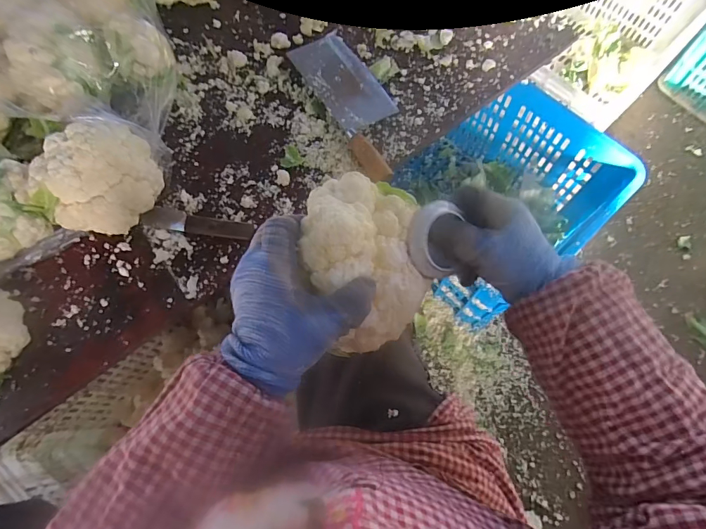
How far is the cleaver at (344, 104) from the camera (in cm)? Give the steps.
Opposite edges: (303, 45), (390, 177)
Real size ~ 23.9 cm
Size in pixels = sqrt((390 - 303)**2 + (177 - 45)**2) = 158 px
Focal length ~ 400 px
Distance from the camera = focal length * real size / size in pixels = 400 * 23.9 / 158 = 60.5 cm
